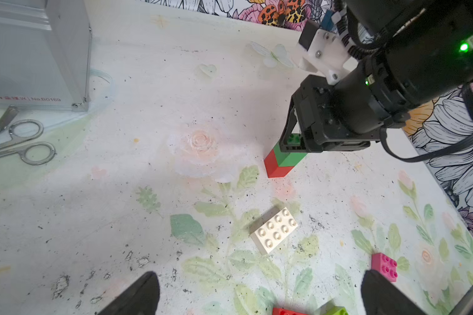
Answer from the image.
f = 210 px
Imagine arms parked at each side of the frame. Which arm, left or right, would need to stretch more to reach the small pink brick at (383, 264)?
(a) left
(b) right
(a)
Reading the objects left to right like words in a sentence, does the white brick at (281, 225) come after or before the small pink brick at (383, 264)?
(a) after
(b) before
(b)
